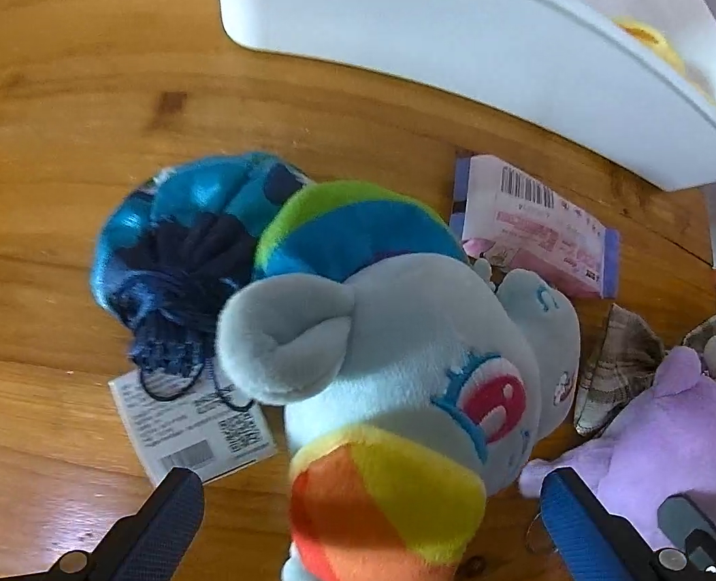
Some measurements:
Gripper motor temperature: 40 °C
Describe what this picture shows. A pale plush toy with rainbow-coloured parts lies on a wooden surface among a blue pouch, a pink packet, a purple plush and a white bin.
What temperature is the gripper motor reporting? 40 °C
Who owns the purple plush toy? The photo can't tell me that.
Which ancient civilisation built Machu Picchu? The Inca
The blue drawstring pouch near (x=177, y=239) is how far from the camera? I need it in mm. 106 millimeters
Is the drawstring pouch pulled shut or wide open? Pulled shut
